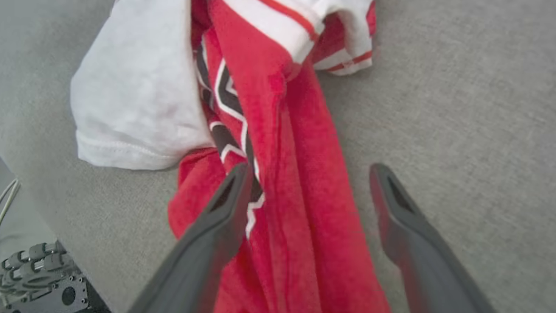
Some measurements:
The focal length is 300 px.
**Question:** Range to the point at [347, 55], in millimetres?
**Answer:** 151 millimetres

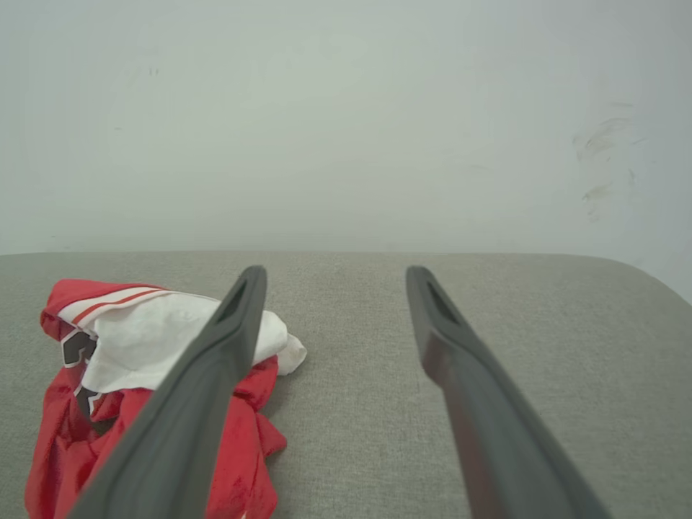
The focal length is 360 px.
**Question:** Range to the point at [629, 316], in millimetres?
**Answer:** 367 millimetres

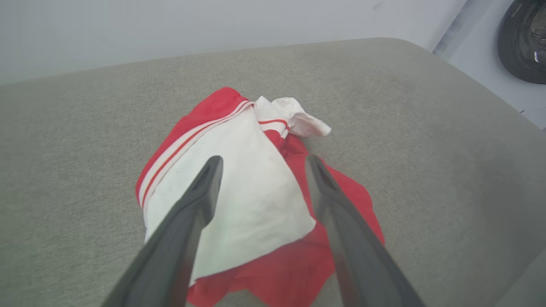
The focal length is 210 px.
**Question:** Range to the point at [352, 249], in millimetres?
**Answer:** 60 millimetres

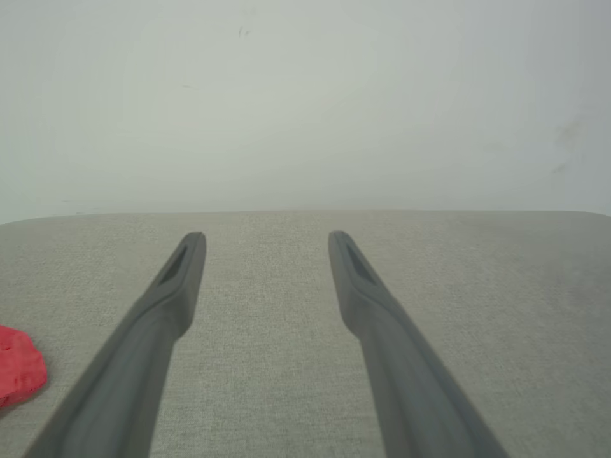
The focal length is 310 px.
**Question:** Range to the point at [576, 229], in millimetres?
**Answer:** 499 millimetres

